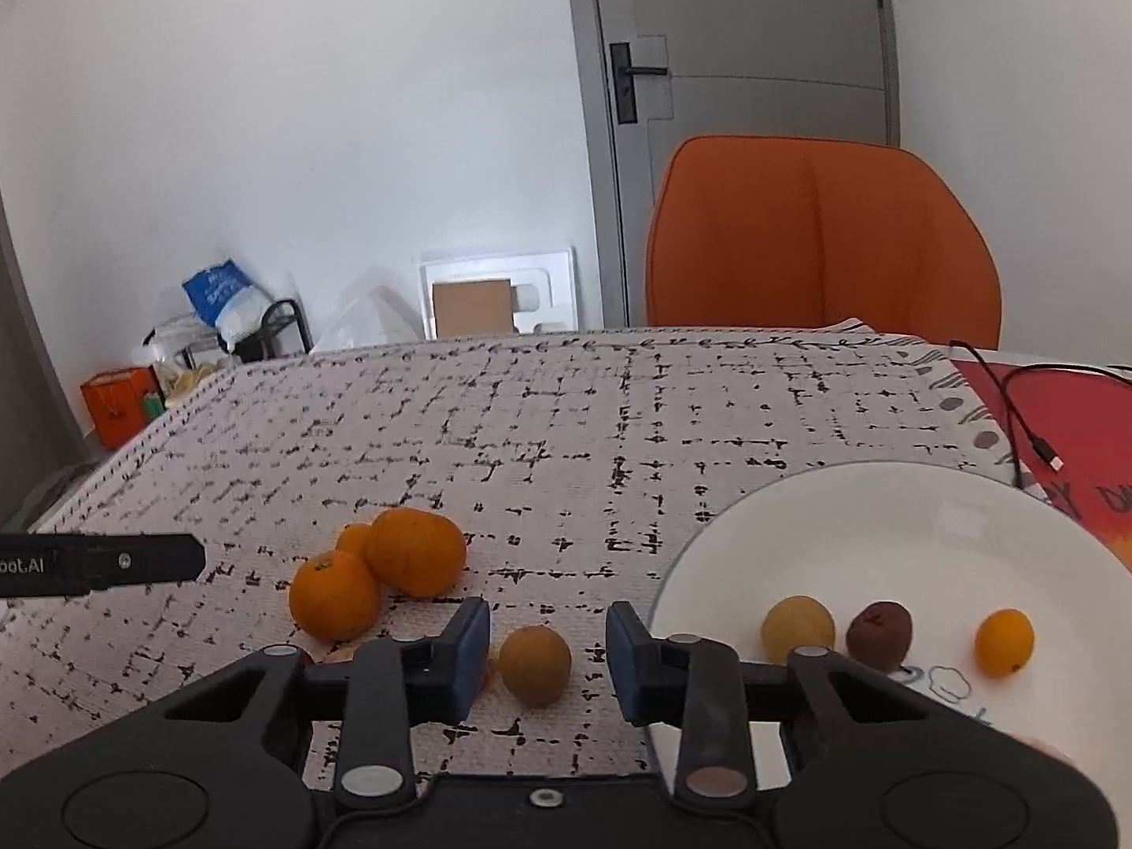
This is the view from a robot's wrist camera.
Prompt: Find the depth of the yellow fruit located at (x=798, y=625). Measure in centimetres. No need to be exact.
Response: Approx. 18 cm

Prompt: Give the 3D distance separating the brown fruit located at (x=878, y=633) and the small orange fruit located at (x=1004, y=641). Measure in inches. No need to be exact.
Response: Approx. 2 in

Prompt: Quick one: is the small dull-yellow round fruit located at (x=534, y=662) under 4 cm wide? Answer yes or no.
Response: Yes

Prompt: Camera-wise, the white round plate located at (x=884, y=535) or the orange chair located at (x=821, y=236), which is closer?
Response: The white round plate

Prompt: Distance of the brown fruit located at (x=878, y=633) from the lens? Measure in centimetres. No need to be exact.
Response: Approx. 17 cm

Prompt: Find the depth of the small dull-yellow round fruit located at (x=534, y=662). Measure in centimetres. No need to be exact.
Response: Approx. 19 cm

